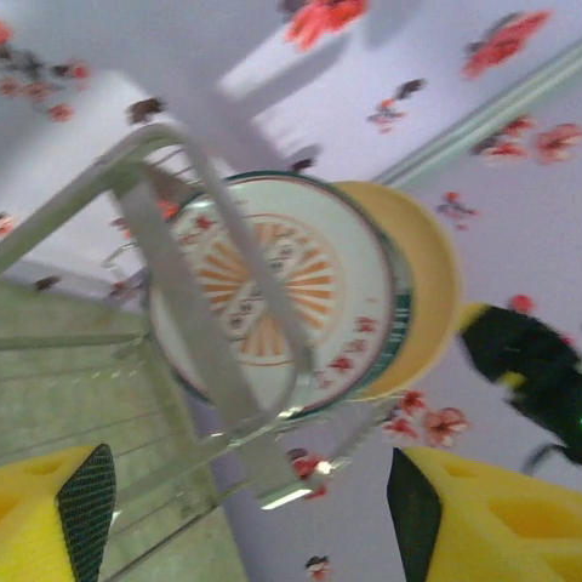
- What's the spacing between the jaw tips and the yellow plate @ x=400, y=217?
- 36.0 cm
